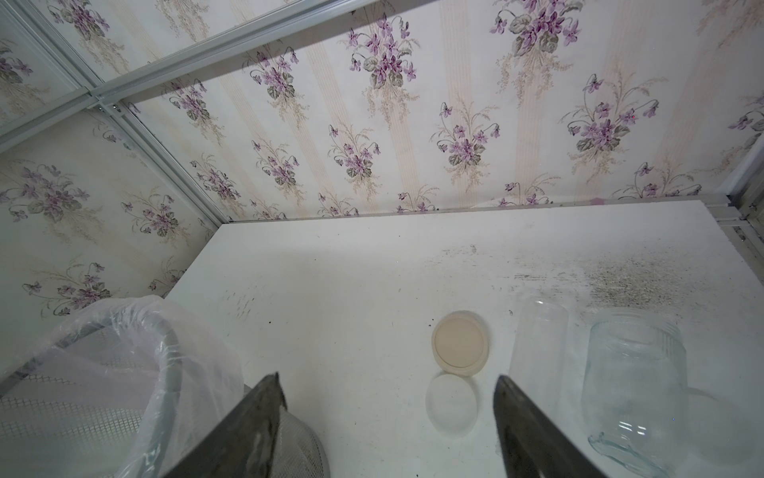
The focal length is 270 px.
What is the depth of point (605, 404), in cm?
30.9
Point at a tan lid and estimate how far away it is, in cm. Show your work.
Pixel: (460, 341)
Edges: (433, 351), (486, 337)
Size in pixels = √((486 − 433)² + (351 − 337)²) = 55 px
Physical size ≈ 8.0 cm
Depth = focal length × physical size ÷ size in pixels = 270 × 8.0 ÷ 55 = 39.3 cm
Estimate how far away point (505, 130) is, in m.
0.49
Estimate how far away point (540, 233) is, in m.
0.49
